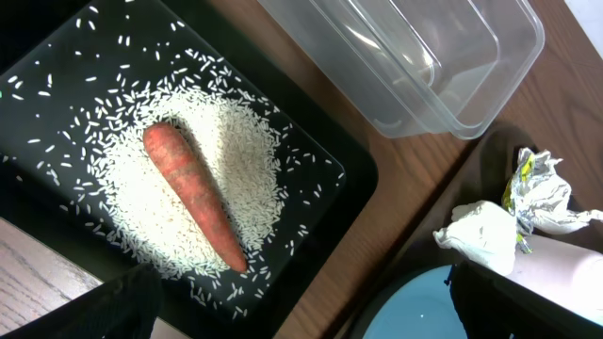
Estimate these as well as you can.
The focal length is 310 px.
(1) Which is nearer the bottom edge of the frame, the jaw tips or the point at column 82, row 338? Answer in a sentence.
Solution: The point at column 82, row 338 is closer to the bottom edge than the jaw tips.
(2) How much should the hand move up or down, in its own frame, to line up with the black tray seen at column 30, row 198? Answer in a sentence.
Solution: The up/down offset of the black tray seen at column 30, row 198 from the tool axis, in the end effector's frame, is 37 millimeters down.
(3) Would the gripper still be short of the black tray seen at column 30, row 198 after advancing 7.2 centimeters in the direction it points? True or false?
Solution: true
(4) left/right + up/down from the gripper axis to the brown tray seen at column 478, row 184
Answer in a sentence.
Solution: The sideways and vertical offset from the gripper's axis to the brown tray seen at column 478, row 184 is 195 millimeters right and 91 millimeters down.
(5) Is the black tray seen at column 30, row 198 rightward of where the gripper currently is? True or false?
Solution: false
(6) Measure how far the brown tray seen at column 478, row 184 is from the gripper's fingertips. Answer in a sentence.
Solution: From the fingertips, the distance to the brown tray seen at column 478, row 184 comes to 313 millimeters.
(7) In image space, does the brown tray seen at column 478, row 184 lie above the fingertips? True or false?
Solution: True.
